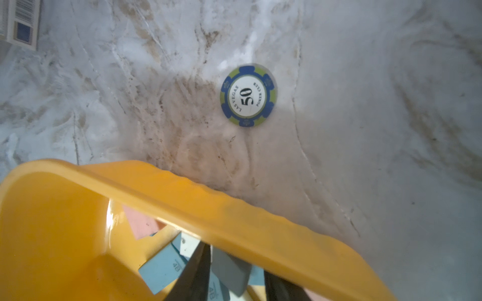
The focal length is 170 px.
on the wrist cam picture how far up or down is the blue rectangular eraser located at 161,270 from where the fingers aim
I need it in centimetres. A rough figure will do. down by 6
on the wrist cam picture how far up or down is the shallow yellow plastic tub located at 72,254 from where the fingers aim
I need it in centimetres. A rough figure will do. down by 5
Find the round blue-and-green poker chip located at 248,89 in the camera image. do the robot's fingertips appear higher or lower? Lower
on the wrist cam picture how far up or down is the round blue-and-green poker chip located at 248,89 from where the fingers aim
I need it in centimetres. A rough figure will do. up by 7
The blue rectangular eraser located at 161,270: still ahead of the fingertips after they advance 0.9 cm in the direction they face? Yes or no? Yes
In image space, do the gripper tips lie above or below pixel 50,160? Below
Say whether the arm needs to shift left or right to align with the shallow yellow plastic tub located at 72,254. left
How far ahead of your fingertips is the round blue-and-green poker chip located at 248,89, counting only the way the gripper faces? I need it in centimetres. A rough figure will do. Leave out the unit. 6
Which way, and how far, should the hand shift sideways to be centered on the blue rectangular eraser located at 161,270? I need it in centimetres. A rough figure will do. left by 6
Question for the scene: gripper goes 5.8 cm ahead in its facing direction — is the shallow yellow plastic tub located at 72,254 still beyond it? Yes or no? No
